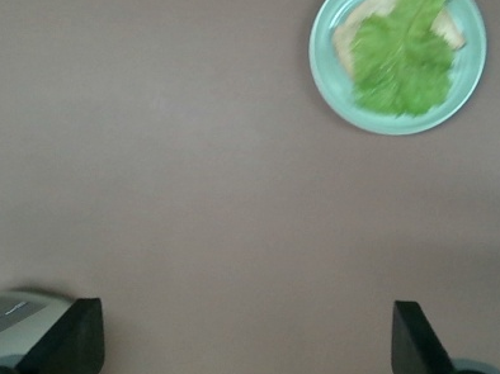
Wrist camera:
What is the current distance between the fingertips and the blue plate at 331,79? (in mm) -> 442 mm
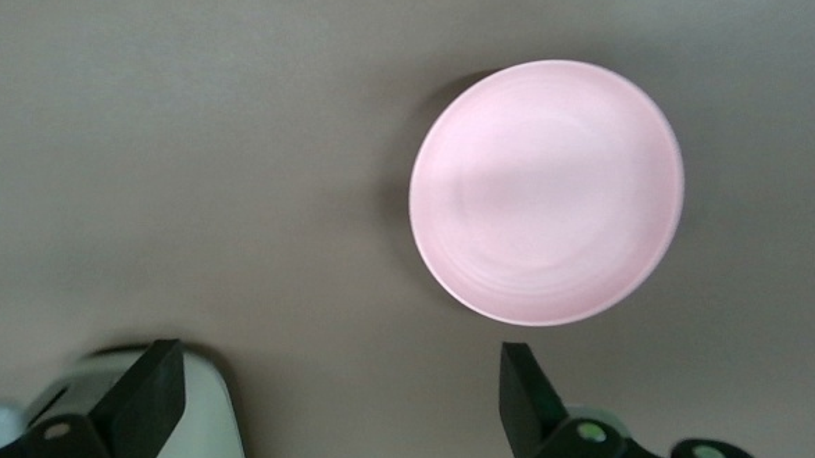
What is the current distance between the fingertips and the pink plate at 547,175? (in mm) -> 289 mm
